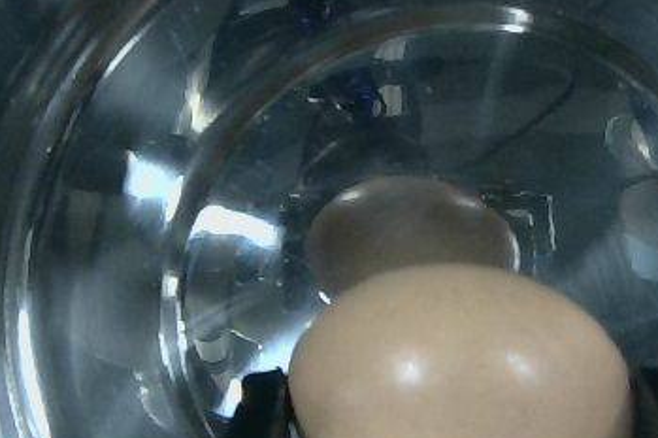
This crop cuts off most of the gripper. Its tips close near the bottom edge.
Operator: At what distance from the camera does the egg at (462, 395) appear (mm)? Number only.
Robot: 140
